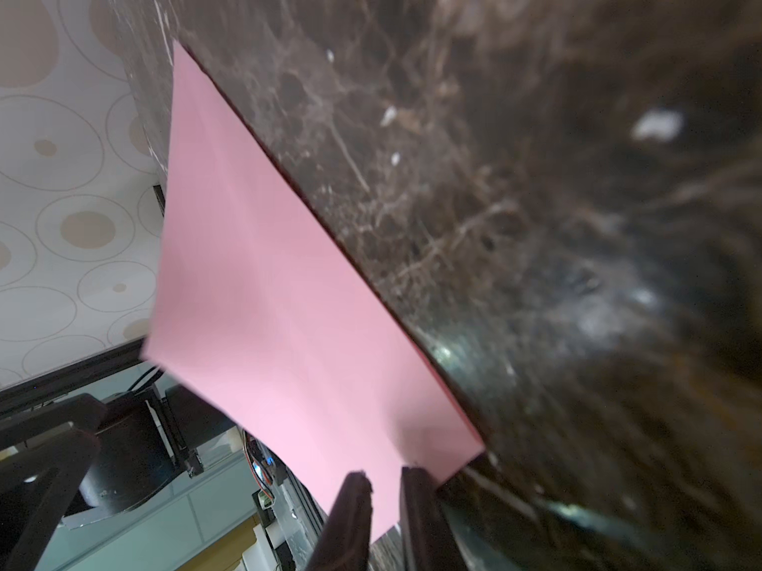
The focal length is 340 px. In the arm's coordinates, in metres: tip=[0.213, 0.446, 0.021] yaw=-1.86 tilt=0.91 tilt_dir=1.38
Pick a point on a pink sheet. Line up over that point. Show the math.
Pink sheet: pixel (355, 376)
Where the gripper would land: (402, 474)
Error right in the picture ≈ -0.022 m
Error up in the picture ≈ 0.019 m
Picture right, in the arm's axes = (cos(yaw), sin(yaw)) = (cos(-1.86), sin(-1.86)) = (-0.285, -0.958)
Picture up, in the arm's axes = (-sin(yaw), cos(yaw)) = (0.958, -0.285)
Move = error right × picture right + error up × picture up = -0.022 × (-0.285, -0.958) + 0.019 × (0.958, -0.285) = (0.024, 0.016) m
New position = tip + move = (0.213, 0.446) + (0.024, 0.016) = (0.237, 0.462) m
Distance to move = √(0.024² + 0.016²) = 0.029 m
Already lined up (within 0.02 m)? 0.029 ≥ 0.02, so no
